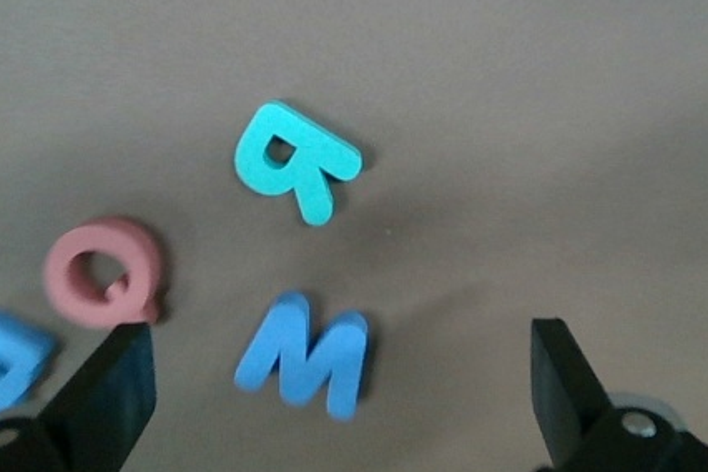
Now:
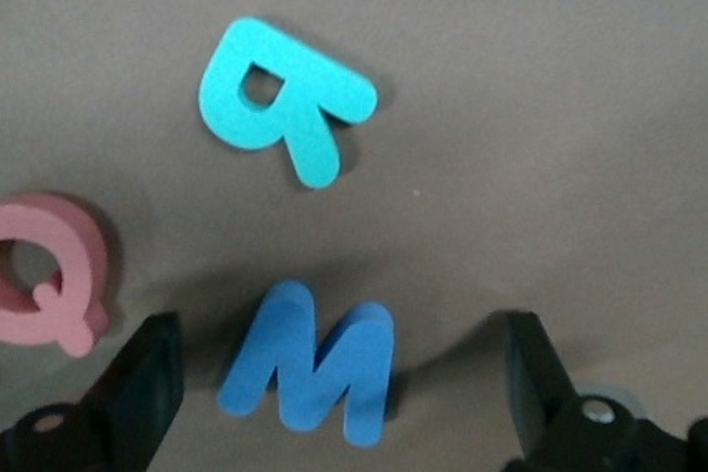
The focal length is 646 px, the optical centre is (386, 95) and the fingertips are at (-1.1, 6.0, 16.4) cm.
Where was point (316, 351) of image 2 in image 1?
[309, 344]
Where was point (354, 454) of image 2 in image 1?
[334, 425]
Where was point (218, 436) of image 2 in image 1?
[233, 406]
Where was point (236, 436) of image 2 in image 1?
[247, 406]
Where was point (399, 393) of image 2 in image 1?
[371, 379]
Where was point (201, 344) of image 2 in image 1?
[225, 334]
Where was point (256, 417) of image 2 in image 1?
[262, 393]
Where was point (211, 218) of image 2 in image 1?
[240, 241]
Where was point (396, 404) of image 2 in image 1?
[368, 387]
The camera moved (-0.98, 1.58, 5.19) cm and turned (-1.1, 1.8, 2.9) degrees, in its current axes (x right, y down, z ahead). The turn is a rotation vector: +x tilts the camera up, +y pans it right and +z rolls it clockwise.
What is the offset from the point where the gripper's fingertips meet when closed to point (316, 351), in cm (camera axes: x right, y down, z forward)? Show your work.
Match in image 1: (309, 344)
Lens distortion: small
Without the rotation = (309, 344) rotated by (1.1, -1.8, -2.9) degrees = (301, 335)
Parallax in y = 335 − 351 = -16 px
Pixels from centre = 335 − 95 = 240 px
Depth = (focal length × move down − pixels from centre × move ahead) / parallax = (646 × 1.58 − 240 × 5.19) / (-16) = (1020.68 − 1245.6) / (-16) = -224.92 / (-16) = 14.1 cm
Right of the camera = (x − centre x) × depth / focal length = (316 − 386) × 14.1 / 646 = -1.5 cm
Down from the camera = (y − centre y) × depth / focal length = (351 − 95) × 14.1 / 646 = 5.6 cm
Offset = (right, down, depth) − fingertips = (-1.5, 5.6, 14.1) − (-1.1, 6.0, 16.4) = (-0.4, -0.4, -2.3) cm
Between the fingers? yes
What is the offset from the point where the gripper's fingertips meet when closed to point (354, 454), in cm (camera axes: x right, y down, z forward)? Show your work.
Match in image 1: (334, 425)
Lens distortion: small
Without the rotation = (334, 425) rotated by (1.1, -1.8, -2.9) degrees = (330, 413)
Parallax in y = 413 − 454 = -41 px
Pixels from centre = 413 − 95 = 318 px
Depth = (focal length × move down − pixels from centre × move ahead) / parallax = (646 × 1.58 − 318 × 5.19) / (-41) = (1020.68 − 1650.42) / (-41) = -629.74 / (-41) = 15.4 cm
Right of the camera = (x − centre x) × depth / focal length = (354 − 386) × 15.4 / 646 = -0.8 cm
Down from the camera = (y − centre y) × depth / focal length = (454 − 95) × 15.4 / 646 = 8.6 cm
Offset = (right, down, depth) − fingertips = (-0.8, 8.6, 15.4) − (-1.1, 6.0, 16.4) = (0.3, 2.6, -1.0) cm
Between the fingers? no
